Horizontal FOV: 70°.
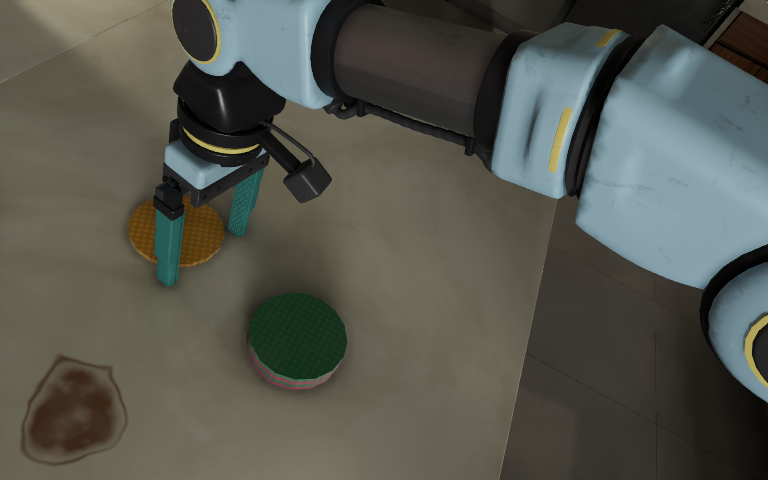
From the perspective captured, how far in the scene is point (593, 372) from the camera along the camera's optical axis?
1.912 m

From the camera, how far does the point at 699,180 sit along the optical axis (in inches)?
7.96

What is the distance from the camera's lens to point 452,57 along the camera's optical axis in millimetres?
260

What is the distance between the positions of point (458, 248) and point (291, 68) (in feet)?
1.320

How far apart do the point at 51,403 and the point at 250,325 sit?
0.157 metres

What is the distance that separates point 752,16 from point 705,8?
21.9 centimetres

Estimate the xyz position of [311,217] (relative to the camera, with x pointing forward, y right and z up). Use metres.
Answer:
(0.618, -0.082, 0.025)

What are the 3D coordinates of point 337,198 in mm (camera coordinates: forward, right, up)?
(652, -55, 49)

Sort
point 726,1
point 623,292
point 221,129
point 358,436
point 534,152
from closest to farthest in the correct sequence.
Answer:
point 534,152 → point 221,129 → point 358,436 → point 623,292 → point 726,1

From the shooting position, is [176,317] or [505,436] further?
[505,436]

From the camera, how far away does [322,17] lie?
29.2 centimetres

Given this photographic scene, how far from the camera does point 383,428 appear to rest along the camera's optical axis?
48.6 cm

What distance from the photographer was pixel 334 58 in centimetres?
29.5

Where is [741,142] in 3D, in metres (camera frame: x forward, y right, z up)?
(0.199, 0.130, 0.036)

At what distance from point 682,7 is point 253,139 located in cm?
279.7

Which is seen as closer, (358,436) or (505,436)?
(358,436)

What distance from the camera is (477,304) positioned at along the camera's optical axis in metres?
0.619

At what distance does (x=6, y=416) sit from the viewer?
1.293 ft

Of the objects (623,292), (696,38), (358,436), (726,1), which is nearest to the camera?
(358,436)

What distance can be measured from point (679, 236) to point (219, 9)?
0.270m

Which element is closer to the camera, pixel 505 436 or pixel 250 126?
pixel 250 126

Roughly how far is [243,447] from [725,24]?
301.7cm

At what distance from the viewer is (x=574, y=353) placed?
1.939 meters
